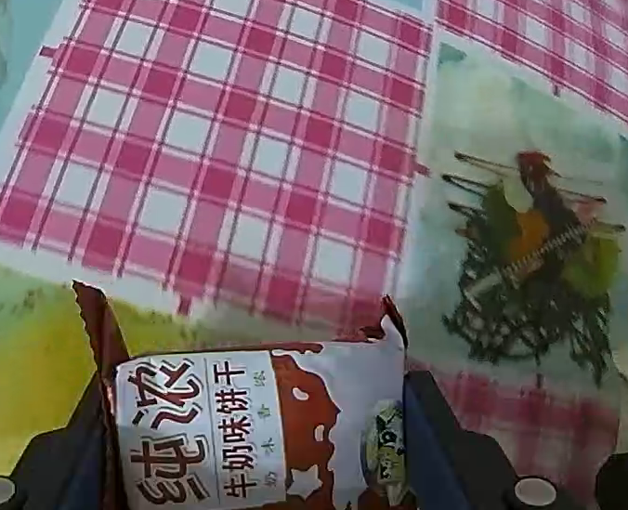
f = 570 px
depth from camera for point 270,304
1) 16.0 cm
2) 34.9 cm
3) 7.3 cm
1) 16.0 cm
Please determine how far apart point 61,38 and point 357,284 are.
1) 5.8 cm
2) 1.4 cm
3) 2.8 cm
4) 11.9 cm
4) 11.9 cm
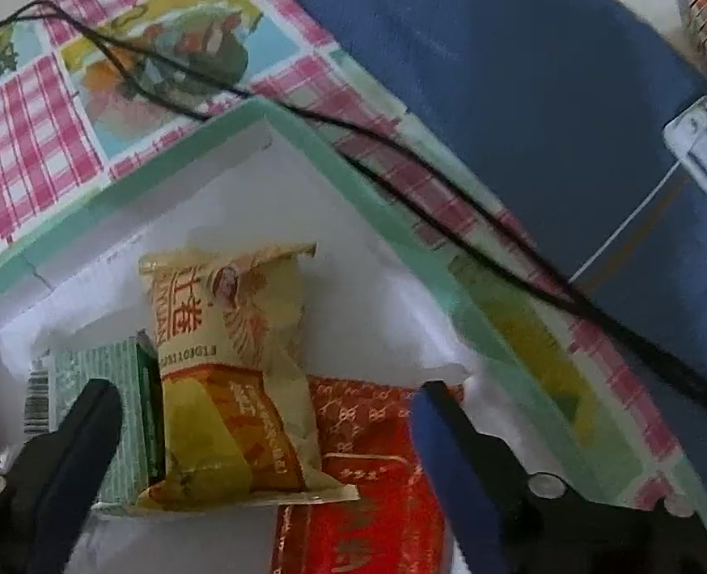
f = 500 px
depth from camera for point 97,278
1) 1.9 cm
2) 4.1 cm
3) 19.0 cm
4) 8.8 cm
3) 19.0 cm
Please determine how far apart point 370,445 and point 258,461 are.
1) 4.3 cm
2) 2.7 cm
1) 4.3 cm
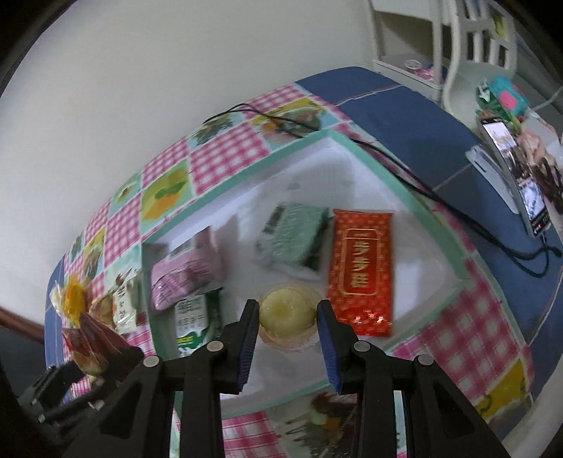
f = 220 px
depth from camera for point 428,219
1) 25.1 cm
2) 16.0 cm
3) 6.4 cm
4) 10.1 cm
2) 16.0 cm
Please determine how far apart point 351,162 and point 227,369 are.
1) 13.3 cm
2) 7.5 cm
3) 23.8 cm
4) 42.6 cm
3) 23.8 cm
